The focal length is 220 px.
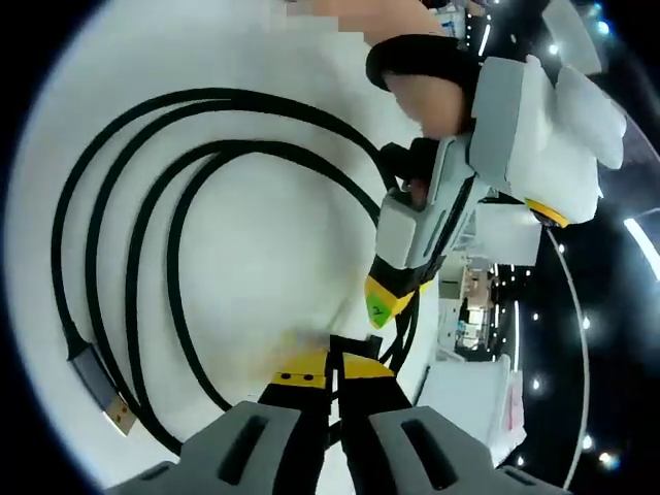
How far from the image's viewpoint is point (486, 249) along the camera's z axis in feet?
13.371

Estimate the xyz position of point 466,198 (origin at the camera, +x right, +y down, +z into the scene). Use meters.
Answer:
(0.076, -0.030, 0.115)

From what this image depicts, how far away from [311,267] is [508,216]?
17.426ft

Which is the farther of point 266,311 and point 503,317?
point 503,317

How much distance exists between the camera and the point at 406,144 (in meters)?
0.291

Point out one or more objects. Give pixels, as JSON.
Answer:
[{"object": "USB plug", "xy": [100, 383]}]

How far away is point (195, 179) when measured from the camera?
0.224 ft

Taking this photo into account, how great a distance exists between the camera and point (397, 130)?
258 mm

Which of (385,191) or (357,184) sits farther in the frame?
(385,191)

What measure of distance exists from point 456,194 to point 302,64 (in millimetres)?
131

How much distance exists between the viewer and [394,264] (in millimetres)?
111

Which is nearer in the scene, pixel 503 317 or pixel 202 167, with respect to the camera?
pixel 202 167

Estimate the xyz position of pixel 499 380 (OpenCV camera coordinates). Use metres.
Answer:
(0.463, 0.388, 0.424)

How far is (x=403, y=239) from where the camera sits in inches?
3.95

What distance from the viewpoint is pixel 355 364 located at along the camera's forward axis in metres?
0.095

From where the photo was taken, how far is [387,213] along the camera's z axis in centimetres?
10.2

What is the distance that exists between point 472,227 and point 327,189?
299.4 centimetres

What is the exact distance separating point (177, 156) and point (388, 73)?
113mm
